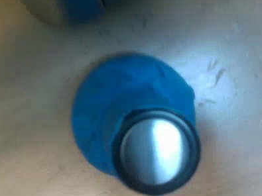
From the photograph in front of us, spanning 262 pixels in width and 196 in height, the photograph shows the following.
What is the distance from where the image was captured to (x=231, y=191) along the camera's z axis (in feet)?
0.578

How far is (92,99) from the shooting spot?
14.9 centimetres

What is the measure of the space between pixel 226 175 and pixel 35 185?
3.25 inches

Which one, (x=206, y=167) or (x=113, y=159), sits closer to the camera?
(x=113, y=159)

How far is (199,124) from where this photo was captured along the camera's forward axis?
17.1 cm

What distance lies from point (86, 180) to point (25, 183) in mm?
26

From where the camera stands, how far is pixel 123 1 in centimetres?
16.0

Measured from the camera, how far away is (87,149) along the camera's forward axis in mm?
156

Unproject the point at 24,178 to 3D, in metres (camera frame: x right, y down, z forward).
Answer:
(-0.045, 0.034, 0.169)

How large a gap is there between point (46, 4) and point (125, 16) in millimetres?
44

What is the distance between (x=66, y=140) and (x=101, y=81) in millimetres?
34

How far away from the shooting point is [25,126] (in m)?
0.165

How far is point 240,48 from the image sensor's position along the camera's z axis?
16.7cm

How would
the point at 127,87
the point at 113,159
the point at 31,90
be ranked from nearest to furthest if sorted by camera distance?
the point at 113,159 → the point at 127,87 → the point at 31,90

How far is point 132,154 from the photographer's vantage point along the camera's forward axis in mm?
102

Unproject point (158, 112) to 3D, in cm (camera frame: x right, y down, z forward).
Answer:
(0.7, 0.4, 10.1)

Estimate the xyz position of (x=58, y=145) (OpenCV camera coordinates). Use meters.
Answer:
(-0.031, 0.020, 0.168)

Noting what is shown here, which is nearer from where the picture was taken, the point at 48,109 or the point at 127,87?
the point at 127,87

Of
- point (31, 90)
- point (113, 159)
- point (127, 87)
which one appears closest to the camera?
point (113, 159)

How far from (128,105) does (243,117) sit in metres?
0.075

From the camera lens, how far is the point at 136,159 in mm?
102

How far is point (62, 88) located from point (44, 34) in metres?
0.022
